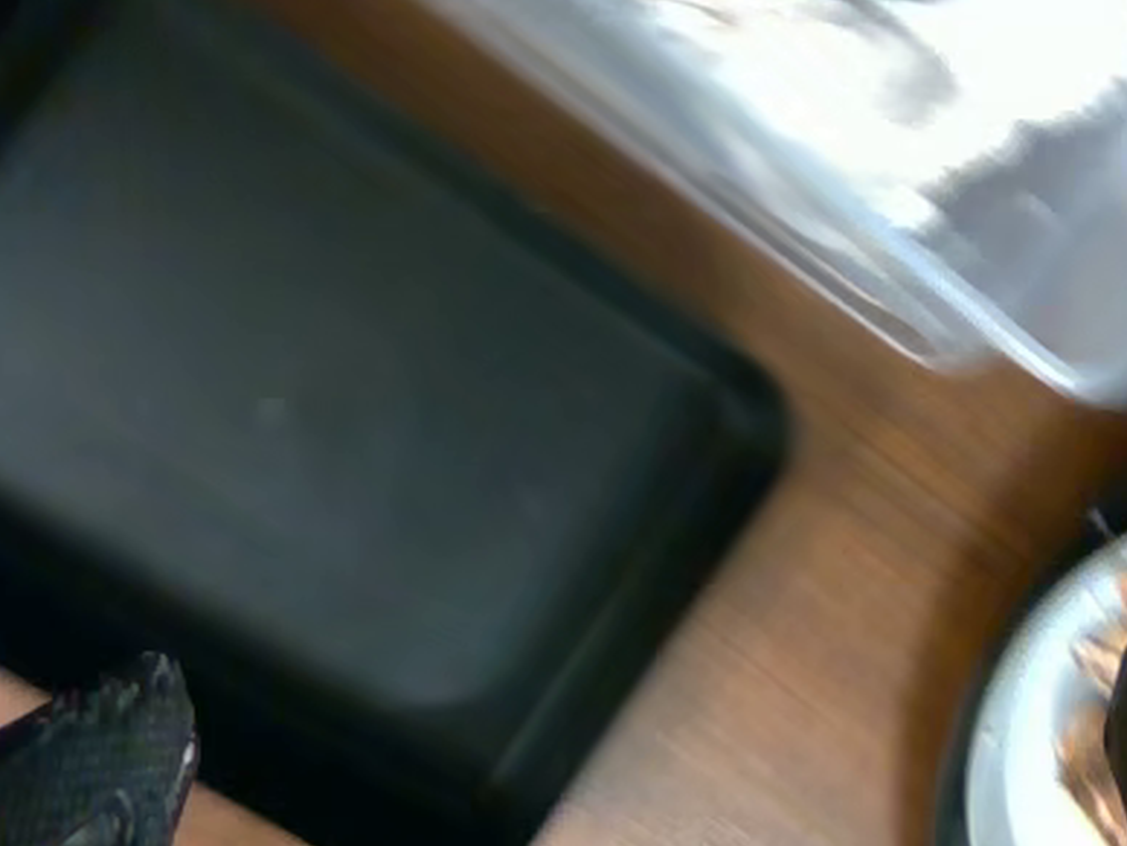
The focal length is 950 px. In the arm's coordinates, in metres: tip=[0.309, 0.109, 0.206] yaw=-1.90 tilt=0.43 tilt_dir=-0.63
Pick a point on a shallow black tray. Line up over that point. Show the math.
Shallow black tray: pixel (196, 391)
Spot straight below the gripper: (564, 441)
Gap right in the image ≈ -0.113 m
Gap up in the image ≈ 0.016 m
Image right, in the arm's axes = (cos(yaw), sin(yaw)) = (cos(-1.90), sin(-1.90)) = (-0.323, -0.946)
Image up, in the arm's axes = (-sin(yaw), cos(yaw)) = (0.946, -0.323)
Move = gap right × image right + gap up × image up = -0.113 × (-0.323, -0.946) + 0.016 × (0.946, -0.323) = (0.052, 0.102) m
New position = tip + move = (0.309, 0.109) + (0.052, 0.102) = (0.361, 0.211) m
Length of the move = √(0.052² + 0.102²) = 0.114 m
Lined up before moving (within 0.02 m)? 0.114 ≥ 0.02, so no
